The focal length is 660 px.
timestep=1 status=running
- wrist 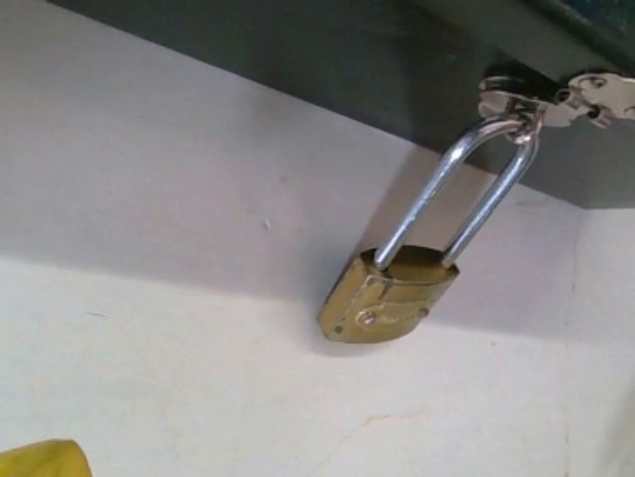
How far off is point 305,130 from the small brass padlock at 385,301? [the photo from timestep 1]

approximately 1.9 inches

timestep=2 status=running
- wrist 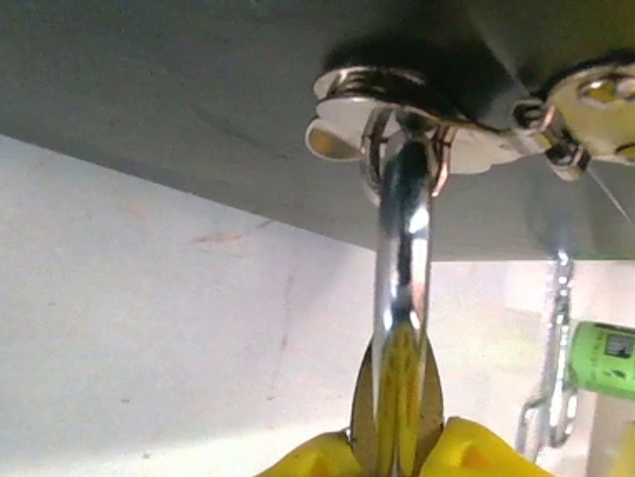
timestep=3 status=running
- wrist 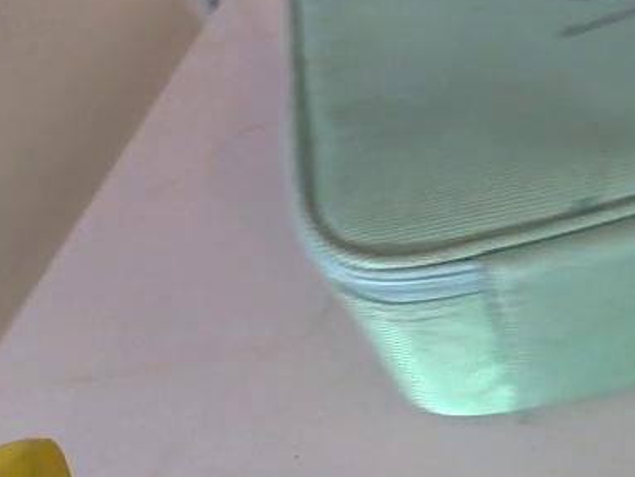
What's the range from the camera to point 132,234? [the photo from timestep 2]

approximately 5.4 inches

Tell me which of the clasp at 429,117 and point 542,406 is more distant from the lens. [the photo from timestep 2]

point 542,406

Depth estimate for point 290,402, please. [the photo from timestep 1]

approximately 6.7 inches

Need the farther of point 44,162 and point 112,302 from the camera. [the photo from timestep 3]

point 44,162

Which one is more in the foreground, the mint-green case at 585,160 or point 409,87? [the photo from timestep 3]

the mint-green case at 585,160

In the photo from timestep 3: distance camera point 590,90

approximately 7.3 inches

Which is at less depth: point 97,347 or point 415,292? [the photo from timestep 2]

point 415,292

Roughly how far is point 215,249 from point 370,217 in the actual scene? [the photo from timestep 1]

approximately 1.9 inches

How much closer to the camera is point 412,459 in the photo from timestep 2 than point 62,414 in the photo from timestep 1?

2.4 inches

